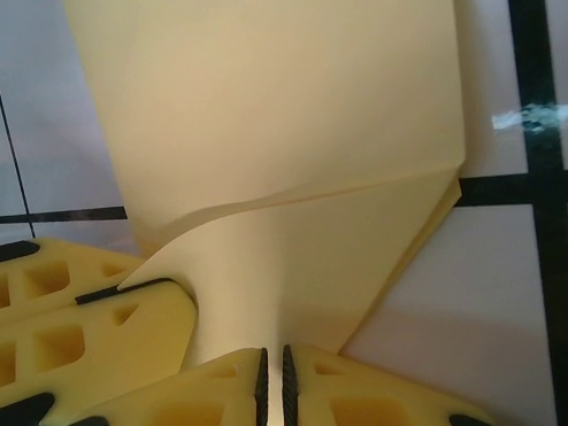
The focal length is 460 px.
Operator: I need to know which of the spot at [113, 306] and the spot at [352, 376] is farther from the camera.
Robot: The spot at [113, 306].
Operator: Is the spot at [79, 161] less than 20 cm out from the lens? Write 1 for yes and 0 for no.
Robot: 1
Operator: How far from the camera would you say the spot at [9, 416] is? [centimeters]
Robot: Approx. 8.1 cm.
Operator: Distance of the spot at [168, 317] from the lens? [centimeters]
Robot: Approx. 10.5 cm.
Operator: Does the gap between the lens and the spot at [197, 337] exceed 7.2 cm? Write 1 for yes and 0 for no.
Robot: 1
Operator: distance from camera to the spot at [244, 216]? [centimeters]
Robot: Approx. 9.5 cm.
